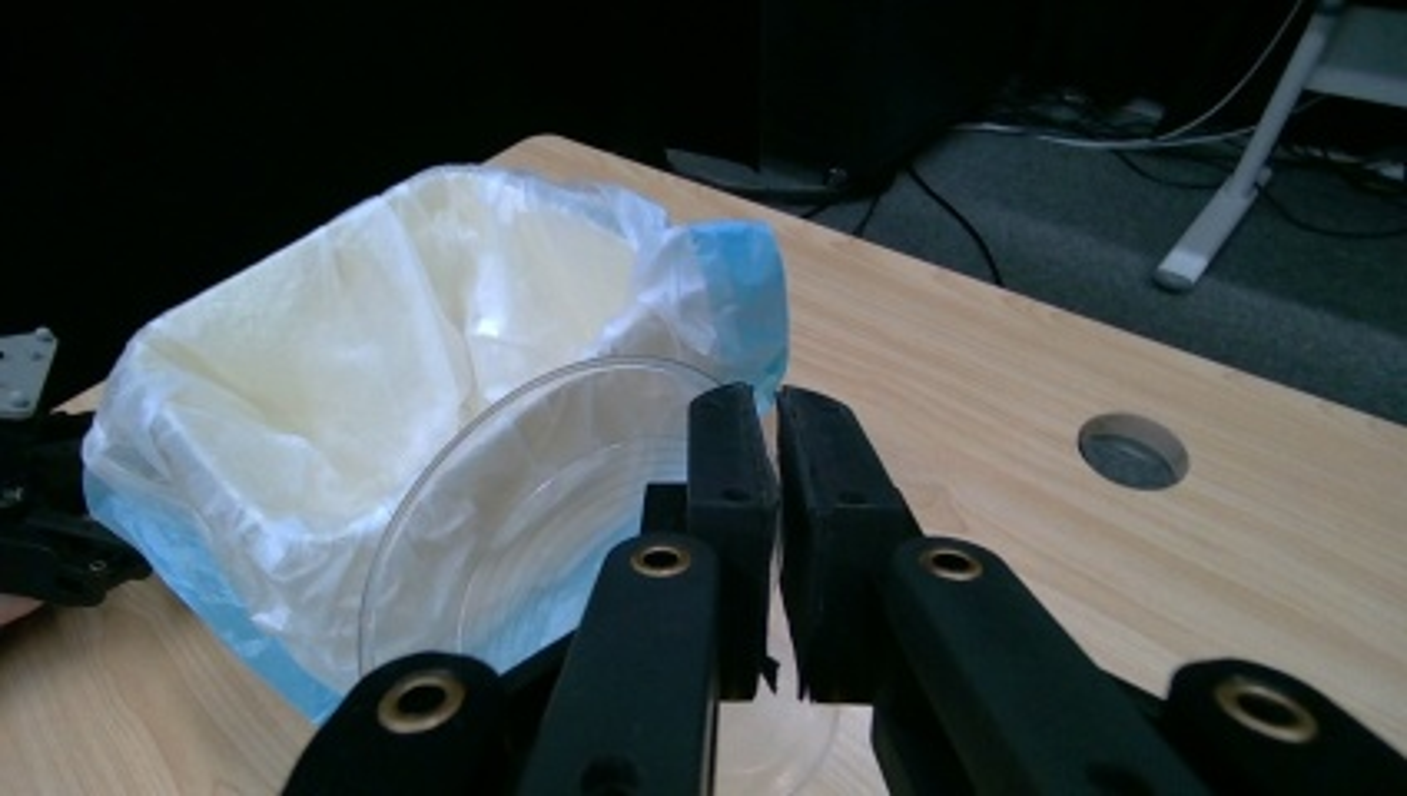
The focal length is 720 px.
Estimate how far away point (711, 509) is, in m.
0.078
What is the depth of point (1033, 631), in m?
0.061
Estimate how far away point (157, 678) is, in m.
0.325
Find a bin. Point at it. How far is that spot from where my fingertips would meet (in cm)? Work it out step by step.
Where the fingertips would meet: pixel (758, 453), depth ≈ 11.2 cm
Bin: pixel (333, 363), depth ≈ 31.1 cm
Forward = object depth − fingertip depth = 31.1 − 11.2 = 19.9 cm
Right of the fingertips ≈ -16.8 cm
Down from the fingertips ≈ -2.4 cm
Straight-line distance = √(forward² + right² + down²) = √(19.9² + (-16.8)² + (-2.4)²) = 26.2 cm
